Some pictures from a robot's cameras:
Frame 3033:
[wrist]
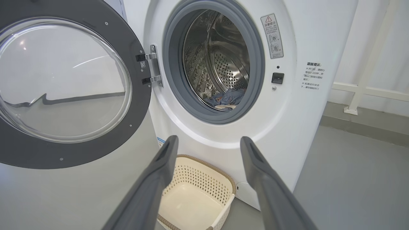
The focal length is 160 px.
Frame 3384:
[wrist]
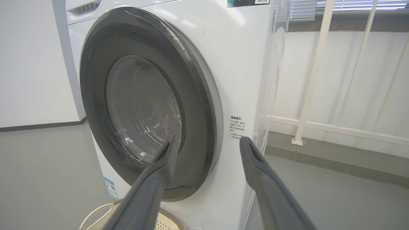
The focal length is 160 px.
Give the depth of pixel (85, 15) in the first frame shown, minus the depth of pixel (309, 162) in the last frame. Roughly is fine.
-61 centimetres.
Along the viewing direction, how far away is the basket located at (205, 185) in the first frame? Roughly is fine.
Roughly 58 centimetres.
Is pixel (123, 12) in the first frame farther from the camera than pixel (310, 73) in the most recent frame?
No.
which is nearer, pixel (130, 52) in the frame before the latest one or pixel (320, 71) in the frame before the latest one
Pixel (320, 71) in the frame before the latest one.
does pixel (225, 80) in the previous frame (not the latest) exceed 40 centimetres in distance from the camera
Yes.
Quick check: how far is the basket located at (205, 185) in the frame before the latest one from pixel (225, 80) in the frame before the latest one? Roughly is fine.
Roughly 47 centimetres.
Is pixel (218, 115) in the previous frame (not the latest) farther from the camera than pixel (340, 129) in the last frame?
No.
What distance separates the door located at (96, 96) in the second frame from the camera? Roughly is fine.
Roughly 47 centimetres.
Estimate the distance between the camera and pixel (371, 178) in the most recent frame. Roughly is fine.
Roughly 85 centimetres.
